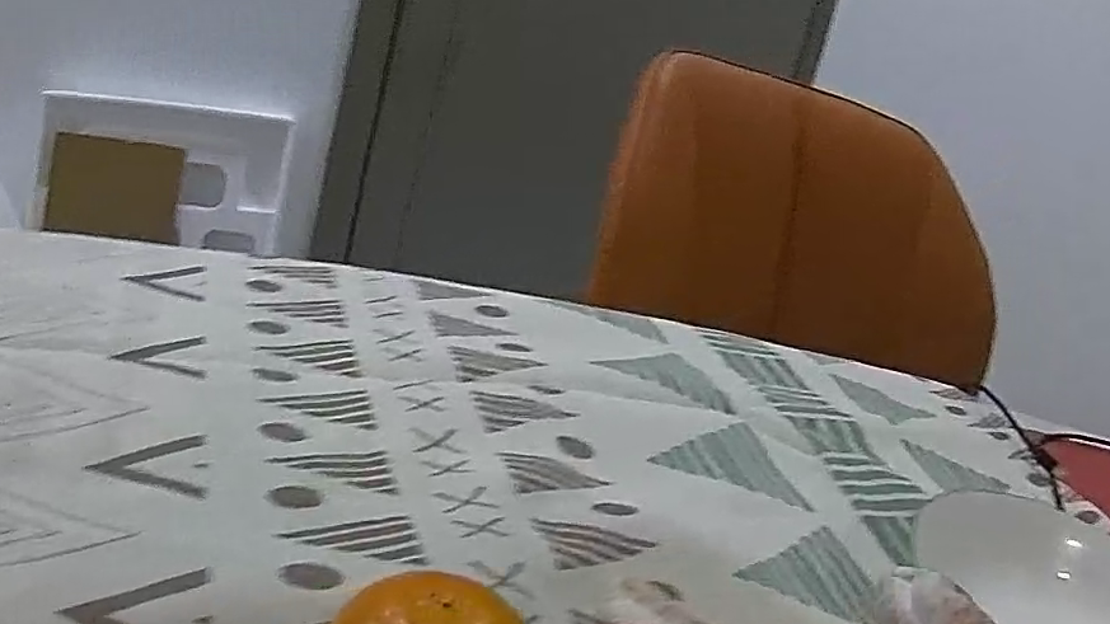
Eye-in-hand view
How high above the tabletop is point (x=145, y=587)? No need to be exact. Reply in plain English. Its height is 0cm.
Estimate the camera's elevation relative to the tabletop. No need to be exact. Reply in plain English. It's 19cm up.
